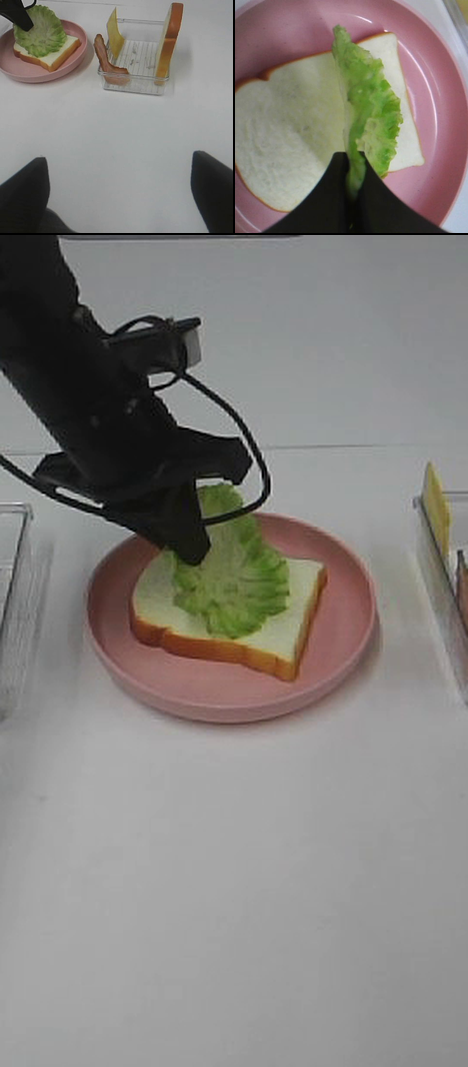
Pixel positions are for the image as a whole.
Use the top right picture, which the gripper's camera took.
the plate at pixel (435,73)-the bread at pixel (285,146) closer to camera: the bread
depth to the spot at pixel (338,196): 8 cm
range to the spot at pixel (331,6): 16 cm
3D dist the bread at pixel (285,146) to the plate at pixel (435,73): 13 cm
